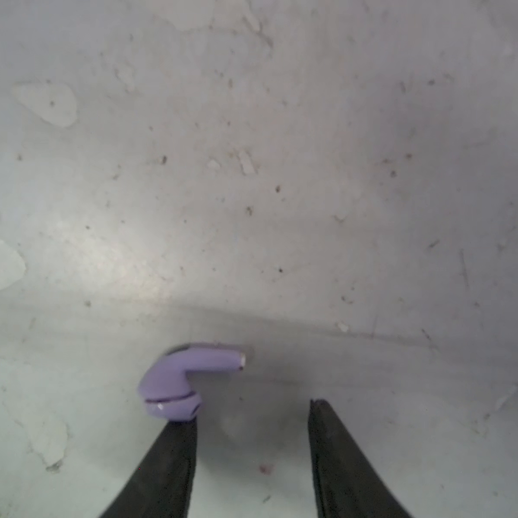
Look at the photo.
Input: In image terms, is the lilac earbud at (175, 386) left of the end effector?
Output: Yes
